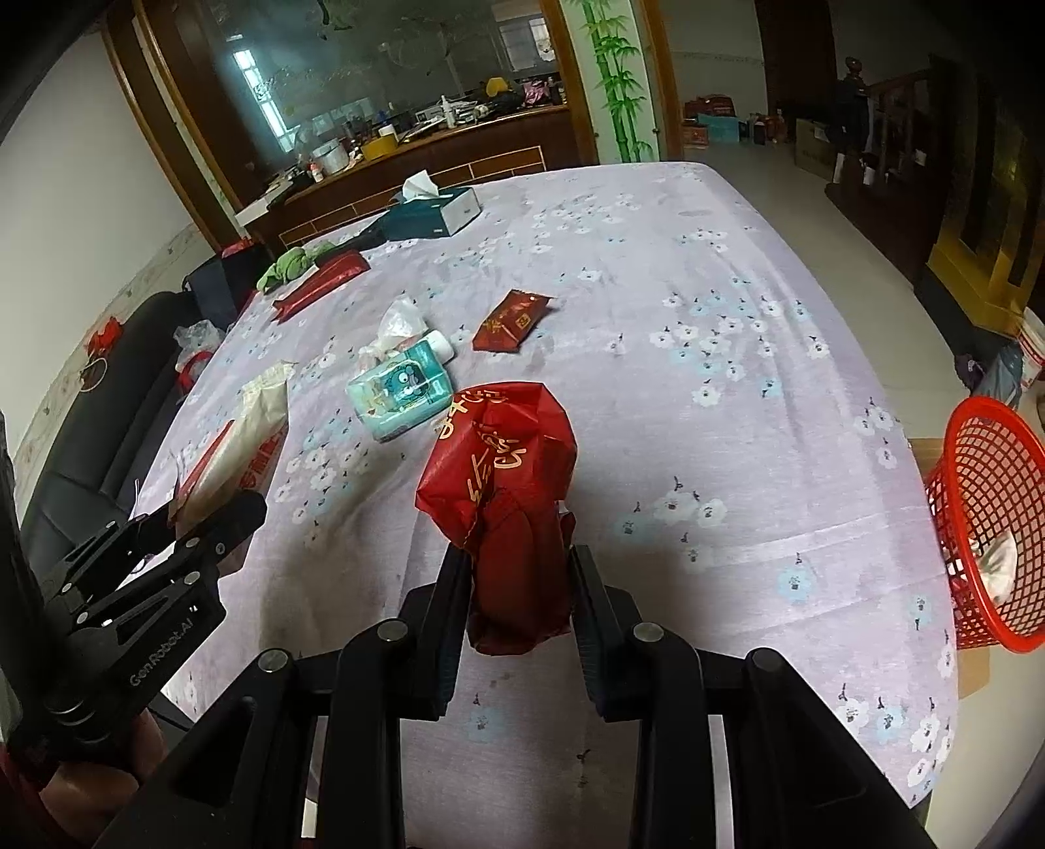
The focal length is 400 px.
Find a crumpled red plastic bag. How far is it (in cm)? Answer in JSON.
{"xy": [503, 469], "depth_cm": 11.0}
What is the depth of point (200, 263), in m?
1.167
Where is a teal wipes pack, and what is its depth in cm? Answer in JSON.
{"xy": [402, 391], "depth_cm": 31.0}
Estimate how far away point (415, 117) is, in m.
0.885
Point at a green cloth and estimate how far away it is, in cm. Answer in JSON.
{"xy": [288, 264], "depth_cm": 61.6}
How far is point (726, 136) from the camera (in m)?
2.601
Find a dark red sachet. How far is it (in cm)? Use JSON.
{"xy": [513, 319], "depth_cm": 33.0}
